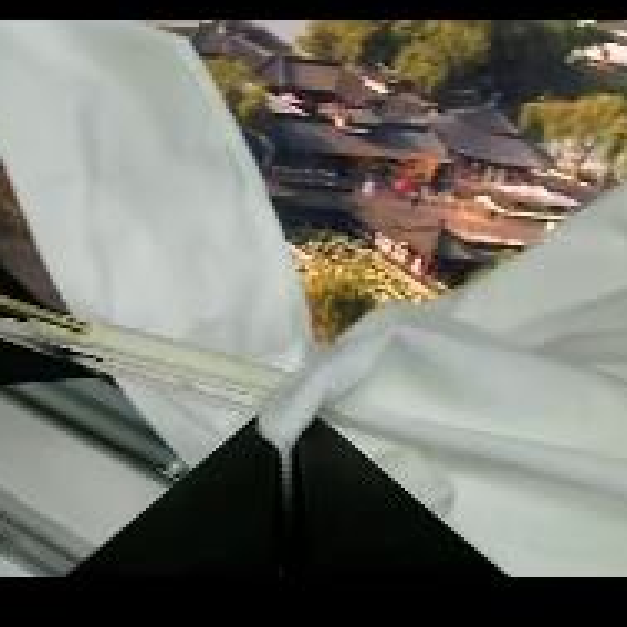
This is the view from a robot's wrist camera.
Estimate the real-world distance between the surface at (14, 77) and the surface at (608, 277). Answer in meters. 0.414 meters
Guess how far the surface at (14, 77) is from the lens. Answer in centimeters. 53.5 centimeters
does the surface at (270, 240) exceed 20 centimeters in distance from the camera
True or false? true
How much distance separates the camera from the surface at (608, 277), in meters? 0.416 meters
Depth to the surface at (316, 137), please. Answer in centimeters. 48.1 centimeters
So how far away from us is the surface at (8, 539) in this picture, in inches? 21.6 inches
